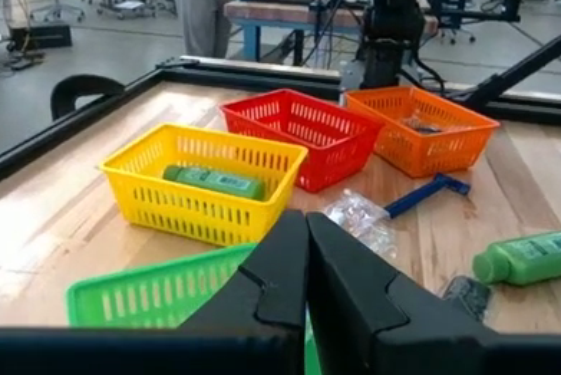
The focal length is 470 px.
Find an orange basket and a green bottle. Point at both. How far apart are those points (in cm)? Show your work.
Orange basket: pixel (425, 154), depth ~ 49.0 cm
Green bottle: pixel (531, 259), depth ~ 34.7 cm
Difference in the image plane ~ 8.6 cm
Depth difference = 49.0 - 34.7 = 14.3 cm
Straight-line distance = sqrt(difference in the image plane**2 + depth difference**2) = sqrt(8.6**2 + 14.3**2) = 16.7 cm
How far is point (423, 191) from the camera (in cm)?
47.0
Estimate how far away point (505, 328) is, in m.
0.316
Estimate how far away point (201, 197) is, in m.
0.363
